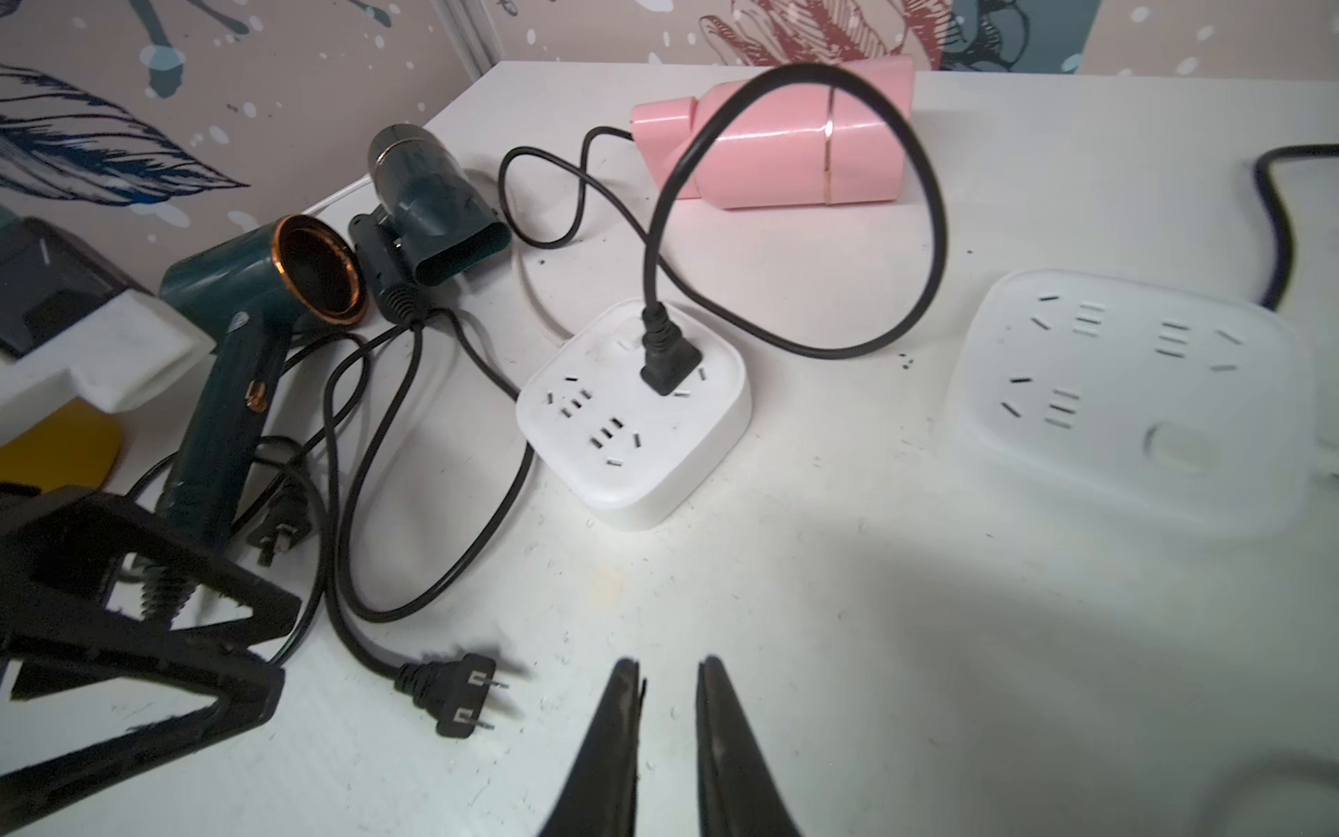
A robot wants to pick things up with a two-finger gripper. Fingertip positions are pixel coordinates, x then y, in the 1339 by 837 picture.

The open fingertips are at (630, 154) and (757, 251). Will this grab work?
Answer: Yes

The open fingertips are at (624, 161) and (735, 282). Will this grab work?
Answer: Yes

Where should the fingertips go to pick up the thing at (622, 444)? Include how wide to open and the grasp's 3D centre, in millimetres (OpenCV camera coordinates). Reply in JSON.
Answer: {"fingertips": [[711, 175], [767, 215]], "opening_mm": 33, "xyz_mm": [25, -71, 163]}

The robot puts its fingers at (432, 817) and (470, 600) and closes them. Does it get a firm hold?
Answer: Yes

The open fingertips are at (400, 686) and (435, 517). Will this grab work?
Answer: No

